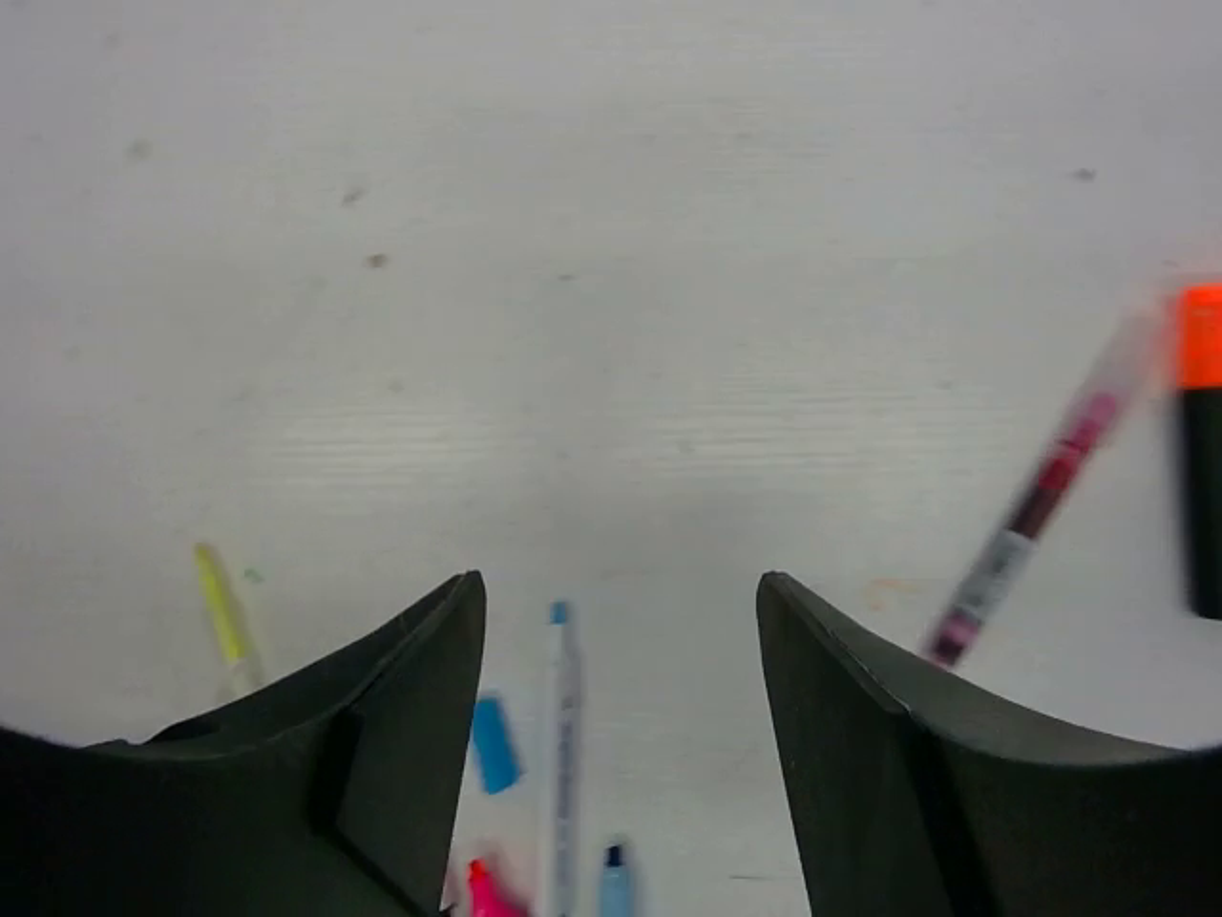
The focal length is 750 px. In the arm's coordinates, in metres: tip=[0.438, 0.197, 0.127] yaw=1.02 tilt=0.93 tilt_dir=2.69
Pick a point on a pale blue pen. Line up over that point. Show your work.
Pale blue pen: pixel (617, 879)
Spot straight below the gripper: (666, 538)
Offset right in the image ~ -0.018 m
Offset up in the image ~ -0.118 m
Image right, in the arm's axes = (cos(yaw), sin(yaw)) = (cos(1.02), sin(1.02)) = (0.523, 0.852)
Image up, in the arm's axes = (-sin(yaw), cos(yaw)) = (-0.852, 0.523)
Move = offset right * image right + offset up * image up = -0.018 * (0.523, 0.852) + (-0.118) * (-0.852, 0.523) = (0.091, -0.077) m
Goal = tip + move = (0.438, 0.197) + (0.091, -0.077) = (0.529, 0.120) m
Distance to move = sqrt(0.091**2 + (-0.077)**2) = 0.119 m
Already lined up (within 0.02 m)? 0.119 >= 0.02, so no
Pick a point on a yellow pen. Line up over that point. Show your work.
Yellow pen: pixel (226, 616)
Spot straight below the gripper: (666, 538)
Offset right in the image ~ -0.165 m
Offset up in the image ~ -0.030 m
Image right, in the arm's axes = (cos(yaw), sin(yaw)) = (cos(1.02), sin(1.02)) = (0.523, 0.852)
Image up, in the arm's axes = (-sin(yaw), cos(yaw)) = (-0.852, 0.523)
Move = offset right * image right + offset up * image up = -0.165 * (0.523, 0.852) + (-0.030) * (-0.852, 0.523) = (-0.061, -0.156) m
Goal = tip + move = (0.438, 0.197) + (-0.061, -0.156) = (0.377, 0.041) m
Distance to move = sqrt((-0.061)**2 + (-0.156)**2) = 0.168 m
Already lined up (within 0.02 m)? 0.168 >= 0.02, so no
